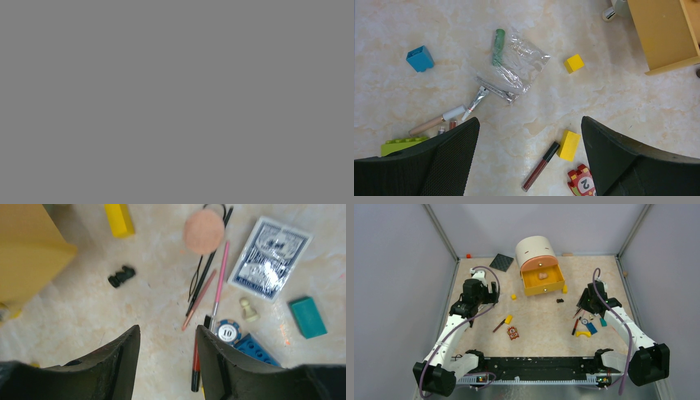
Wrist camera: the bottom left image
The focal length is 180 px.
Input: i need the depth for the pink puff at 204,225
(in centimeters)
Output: 24.6
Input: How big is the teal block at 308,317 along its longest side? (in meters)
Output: 0.053
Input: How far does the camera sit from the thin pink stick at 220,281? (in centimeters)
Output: 25.3
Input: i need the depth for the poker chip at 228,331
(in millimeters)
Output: 263
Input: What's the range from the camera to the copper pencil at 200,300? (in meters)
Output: 0.268
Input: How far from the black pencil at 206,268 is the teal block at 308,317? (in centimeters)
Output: 14.4
